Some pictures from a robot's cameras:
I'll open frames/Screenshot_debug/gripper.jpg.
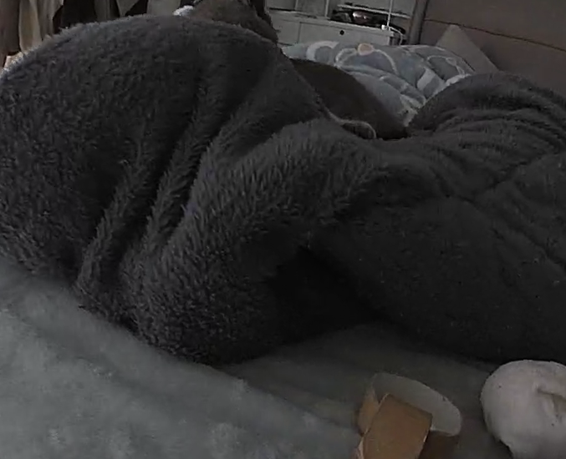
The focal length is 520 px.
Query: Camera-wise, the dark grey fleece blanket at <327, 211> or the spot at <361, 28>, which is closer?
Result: The dark grey fleece blanket at <327, 211>, by the look of it.
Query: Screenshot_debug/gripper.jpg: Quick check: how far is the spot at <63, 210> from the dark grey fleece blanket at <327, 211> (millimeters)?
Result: About 137 mm, straight-line.
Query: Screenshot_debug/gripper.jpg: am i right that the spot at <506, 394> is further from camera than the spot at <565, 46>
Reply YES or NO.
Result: NO.
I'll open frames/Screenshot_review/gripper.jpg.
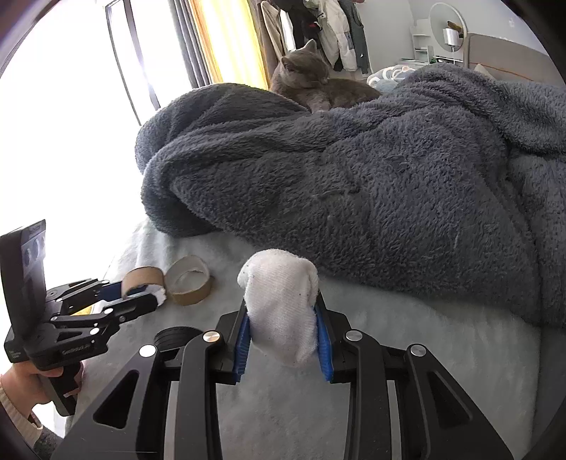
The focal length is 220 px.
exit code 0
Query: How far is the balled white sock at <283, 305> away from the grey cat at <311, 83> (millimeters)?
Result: Around 463 mm, point to point.
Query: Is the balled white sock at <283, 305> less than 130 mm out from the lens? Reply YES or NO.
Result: YES.
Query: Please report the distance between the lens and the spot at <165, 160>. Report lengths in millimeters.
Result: I'd estimate 176 mm.
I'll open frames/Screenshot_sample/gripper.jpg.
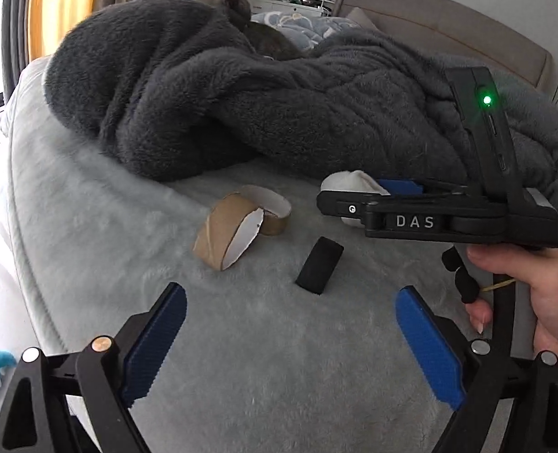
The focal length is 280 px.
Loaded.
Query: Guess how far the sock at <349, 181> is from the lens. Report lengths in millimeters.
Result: It's 239 mm away.
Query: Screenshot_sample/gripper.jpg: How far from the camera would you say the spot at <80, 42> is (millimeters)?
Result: Estimated at 178 mm.
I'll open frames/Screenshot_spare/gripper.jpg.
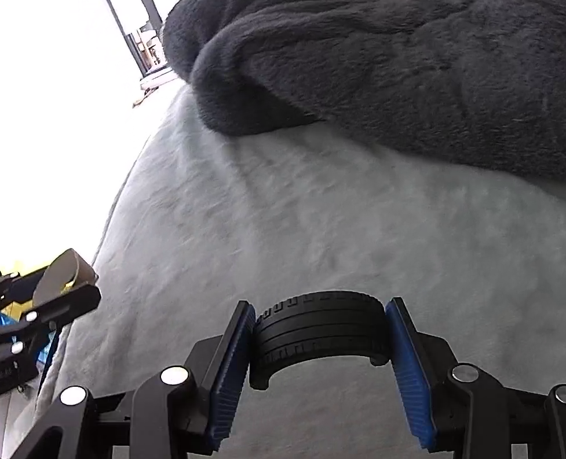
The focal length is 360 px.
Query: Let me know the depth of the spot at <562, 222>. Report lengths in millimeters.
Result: That's 181 mm.
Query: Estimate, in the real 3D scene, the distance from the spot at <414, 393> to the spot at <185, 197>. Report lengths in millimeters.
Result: About 276 mm, straight-line.
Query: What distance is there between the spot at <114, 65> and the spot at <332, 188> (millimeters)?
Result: It comes to 2183 mm.
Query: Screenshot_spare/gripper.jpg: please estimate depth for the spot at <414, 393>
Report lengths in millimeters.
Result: It's roughly 78 mm from the lens.
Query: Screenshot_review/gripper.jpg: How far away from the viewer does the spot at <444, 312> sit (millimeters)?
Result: 132 mm or so.
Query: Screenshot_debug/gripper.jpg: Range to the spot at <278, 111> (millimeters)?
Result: The depth is 300 mm.
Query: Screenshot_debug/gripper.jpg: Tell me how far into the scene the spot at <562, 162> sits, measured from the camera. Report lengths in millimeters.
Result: Approximately 407 mm.
